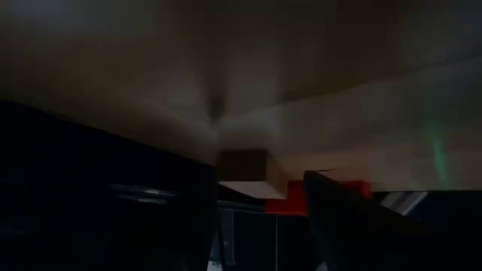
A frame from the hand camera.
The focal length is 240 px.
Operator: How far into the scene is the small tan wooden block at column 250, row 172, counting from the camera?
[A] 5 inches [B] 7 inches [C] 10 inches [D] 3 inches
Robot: [A] 5 inches
